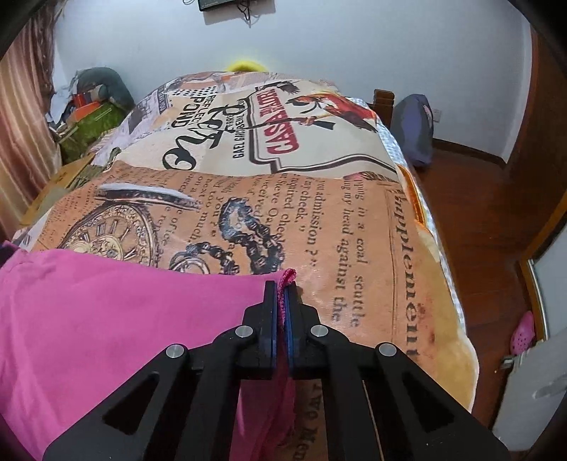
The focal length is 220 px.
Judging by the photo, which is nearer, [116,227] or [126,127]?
[116,227]

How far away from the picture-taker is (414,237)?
158 mm

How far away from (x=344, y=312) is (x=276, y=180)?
12.5 centimetres

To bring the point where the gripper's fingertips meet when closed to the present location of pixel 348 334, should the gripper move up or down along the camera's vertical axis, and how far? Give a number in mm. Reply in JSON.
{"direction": "down", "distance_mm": 19}

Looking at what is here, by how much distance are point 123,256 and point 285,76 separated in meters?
0.499

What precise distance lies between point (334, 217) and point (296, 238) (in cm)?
3.3

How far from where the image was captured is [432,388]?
0.137 ft

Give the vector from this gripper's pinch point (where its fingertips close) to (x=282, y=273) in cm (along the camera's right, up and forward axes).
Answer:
(0.2, 1.3, 0.1)

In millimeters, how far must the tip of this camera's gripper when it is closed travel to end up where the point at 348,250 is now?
54

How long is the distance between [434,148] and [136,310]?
1.779 metres

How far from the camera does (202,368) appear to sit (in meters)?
0.060

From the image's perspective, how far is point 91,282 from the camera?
11.2cm

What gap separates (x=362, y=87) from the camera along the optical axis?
1.037m

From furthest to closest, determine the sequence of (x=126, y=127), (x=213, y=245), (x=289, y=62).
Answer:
(x=289, y=62) → (x=126, y=127) → (x=213, y=245)

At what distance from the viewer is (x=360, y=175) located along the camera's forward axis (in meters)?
0.185

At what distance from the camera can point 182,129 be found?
0.297m

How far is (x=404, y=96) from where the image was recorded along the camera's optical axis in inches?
39.71

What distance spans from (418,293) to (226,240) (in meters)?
0.142

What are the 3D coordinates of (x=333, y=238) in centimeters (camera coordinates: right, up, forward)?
(3.8, -0.2, 14.4)

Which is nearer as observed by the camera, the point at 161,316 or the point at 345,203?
the point at 161,316

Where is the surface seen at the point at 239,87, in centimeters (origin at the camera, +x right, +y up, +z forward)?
(-9.0, 35.6, 43.7)

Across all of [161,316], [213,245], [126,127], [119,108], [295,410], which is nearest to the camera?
[295,410]

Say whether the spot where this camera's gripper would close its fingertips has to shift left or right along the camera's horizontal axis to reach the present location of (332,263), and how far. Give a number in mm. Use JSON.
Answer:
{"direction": "right", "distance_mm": 34}

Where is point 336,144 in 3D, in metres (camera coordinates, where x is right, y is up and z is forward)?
(0.066, 0.100, 0.223)

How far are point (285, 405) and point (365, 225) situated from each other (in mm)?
128

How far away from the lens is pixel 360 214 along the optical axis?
0.515ft

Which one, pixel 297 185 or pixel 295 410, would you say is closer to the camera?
pixel 295 410
